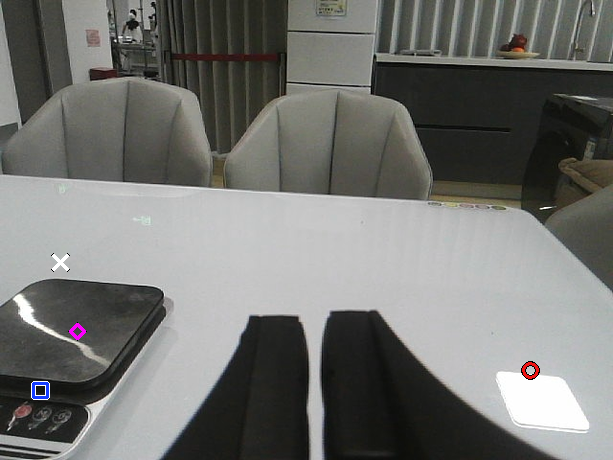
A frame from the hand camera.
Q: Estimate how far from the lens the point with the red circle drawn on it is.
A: 43.4 cm.
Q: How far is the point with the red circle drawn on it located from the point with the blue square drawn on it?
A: 40.8 cm.
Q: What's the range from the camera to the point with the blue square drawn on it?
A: 34.6 cm.
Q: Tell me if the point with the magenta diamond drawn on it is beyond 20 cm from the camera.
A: Yep.
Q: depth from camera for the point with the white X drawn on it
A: 59.4 cm.
